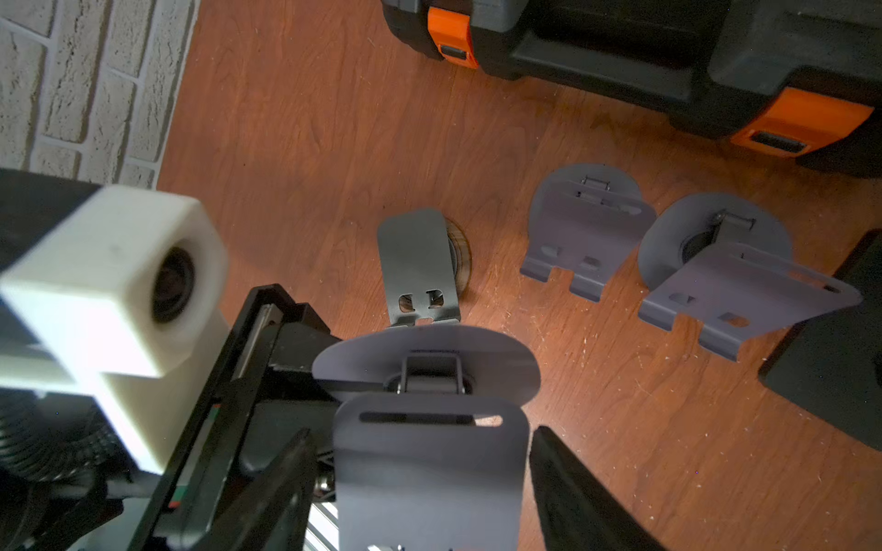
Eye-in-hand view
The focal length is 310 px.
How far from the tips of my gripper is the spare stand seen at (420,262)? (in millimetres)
196 millimetres.
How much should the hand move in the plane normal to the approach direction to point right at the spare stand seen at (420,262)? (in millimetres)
7 millimetres to the left / 32 millimetres down.
